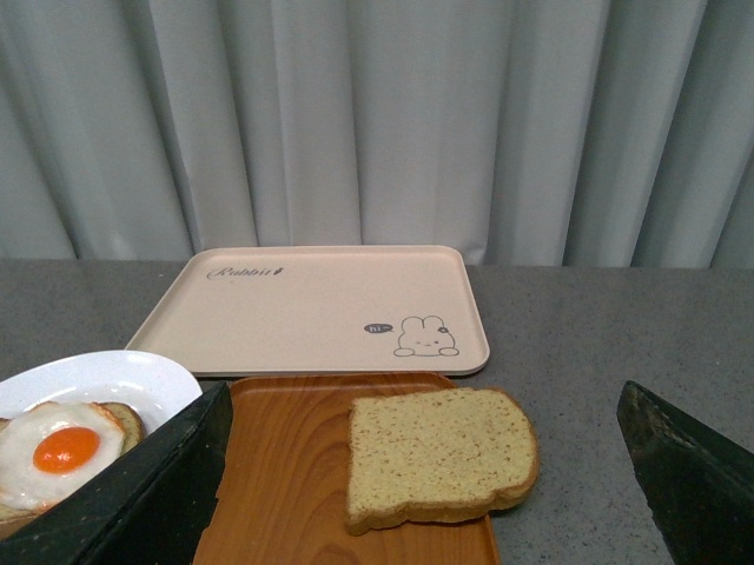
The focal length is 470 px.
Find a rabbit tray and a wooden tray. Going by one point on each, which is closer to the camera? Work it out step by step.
Rabbit tray: at (247, 311), depth ≈ 56.4 cm
Wooden tray: at (280, 506), depth ≈ 34.3 cm
Compare the depths: 34.3 < 56.4
Closer to the camera: wooden tray
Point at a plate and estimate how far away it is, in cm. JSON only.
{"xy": [145, 381], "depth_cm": 43.1}
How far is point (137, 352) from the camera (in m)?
0.446
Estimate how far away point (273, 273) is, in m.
0.639
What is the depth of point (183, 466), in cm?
7.8
